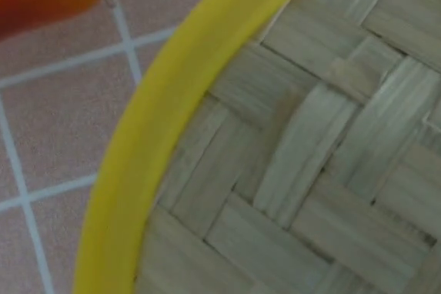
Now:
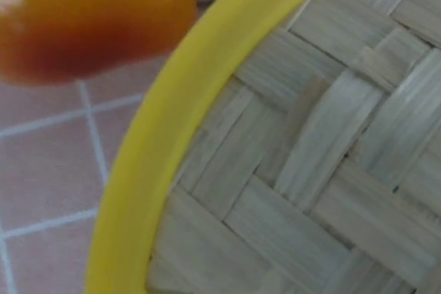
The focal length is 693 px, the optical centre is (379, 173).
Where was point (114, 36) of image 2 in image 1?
out of view
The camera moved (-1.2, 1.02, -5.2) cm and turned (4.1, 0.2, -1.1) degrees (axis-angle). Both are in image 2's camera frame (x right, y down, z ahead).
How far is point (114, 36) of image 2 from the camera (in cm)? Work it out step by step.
Same point in image 1: out of view, so can't triangulate
Depth by eye: about 25.3 cm
